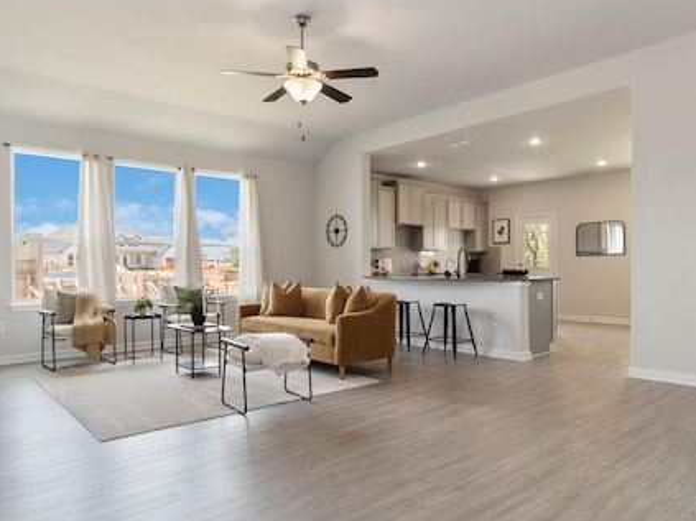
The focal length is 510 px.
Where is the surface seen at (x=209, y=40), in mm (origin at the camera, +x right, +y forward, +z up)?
(-1215, 4657, 1941)

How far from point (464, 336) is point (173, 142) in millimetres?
4915

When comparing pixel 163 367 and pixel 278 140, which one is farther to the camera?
pixel 278 140

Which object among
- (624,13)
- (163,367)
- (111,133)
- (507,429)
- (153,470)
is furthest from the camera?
(111,133)

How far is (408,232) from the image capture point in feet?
34.3

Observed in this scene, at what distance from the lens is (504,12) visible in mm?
4126

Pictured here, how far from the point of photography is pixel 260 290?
810 centimetres

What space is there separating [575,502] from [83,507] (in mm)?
2285

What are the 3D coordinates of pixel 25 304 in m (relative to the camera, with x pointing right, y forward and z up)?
(-3.88, 6.29, -0.55)

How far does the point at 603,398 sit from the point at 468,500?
2.35 meters

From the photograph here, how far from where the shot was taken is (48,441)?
331 cm

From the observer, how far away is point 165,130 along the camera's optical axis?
279 inches

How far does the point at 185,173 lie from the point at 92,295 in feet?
7.76

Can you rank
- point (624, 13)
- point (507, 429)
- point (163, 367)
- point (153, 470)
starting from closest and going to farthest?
point (153, 470), point (507, 429), point (624, 13), point (163, 367)

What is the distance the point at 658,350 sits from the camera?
15.4 ft

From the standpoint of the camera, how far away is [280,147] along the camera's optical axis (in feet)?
26.7

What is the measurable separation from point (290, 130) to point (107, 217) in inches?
111

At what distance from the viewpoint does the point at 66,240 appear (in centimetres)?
661

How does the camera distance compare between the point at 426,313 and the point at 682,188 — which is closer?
the point at 682,188

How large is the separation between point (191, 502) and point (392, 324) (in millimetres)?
3280

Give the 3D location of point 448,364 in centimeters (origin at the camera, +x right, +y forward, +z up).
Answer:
(116, 578, -120)

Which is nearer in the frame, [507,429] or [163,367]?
[507,429]

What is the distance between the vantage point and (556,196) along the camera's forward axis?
33.6 feet
